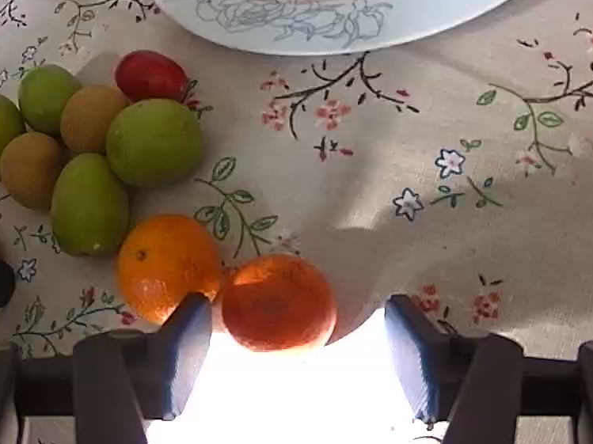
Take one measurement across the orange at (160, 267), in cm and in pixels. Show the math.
Physical span ≈ 3.3 cm
Endpoints: (118, 287), (215, 243)
Span in pixels = √((215 - 118)² + (287 - 243)²) = 107 px
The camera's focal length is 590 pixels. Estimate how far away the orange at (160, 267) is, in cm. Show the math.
Depth = focal length × physical span / span in pixels = 590 × 3.3 / 107 = 18.2 cm
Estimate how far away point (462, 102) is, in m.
0.19
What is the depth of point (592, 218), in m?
0.16
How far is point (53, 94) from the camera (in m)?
0.21
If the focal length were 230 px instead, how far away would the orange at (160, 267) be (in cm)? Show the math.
Depth = focal length × physical span / span in pixels = 230 × 3.3 / 107 = 7.1 cm
